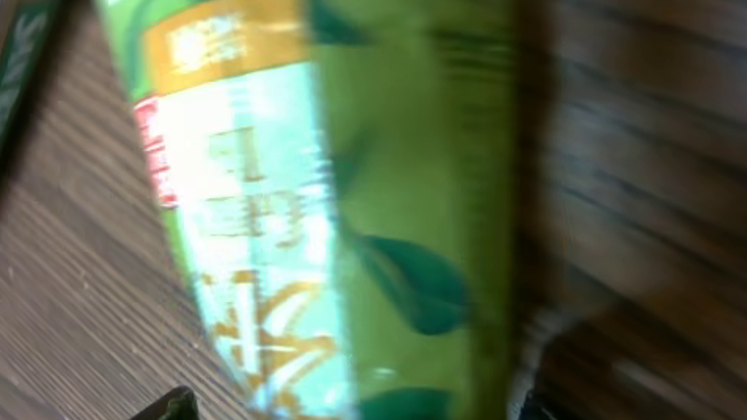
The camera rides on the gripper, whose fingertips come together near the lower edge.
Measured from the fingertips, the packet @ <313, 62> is 0.07 m away.
